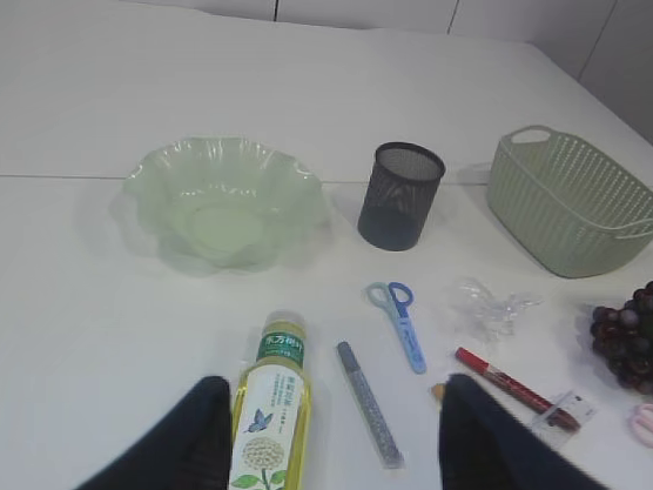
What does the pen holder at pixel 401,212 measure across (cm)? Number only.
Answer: 7.6
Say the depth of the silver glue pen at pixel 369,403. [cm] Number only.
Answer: 51.4
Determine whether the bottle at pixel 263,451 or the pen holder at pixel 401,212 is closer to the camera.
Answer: bottle
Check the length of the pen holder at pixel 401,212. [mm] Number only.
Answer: 130
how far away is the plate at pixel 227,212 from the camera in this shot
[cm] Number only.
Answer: 68.9
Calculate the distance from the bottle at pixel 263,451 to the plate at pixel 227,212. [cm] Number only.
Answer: 35.1
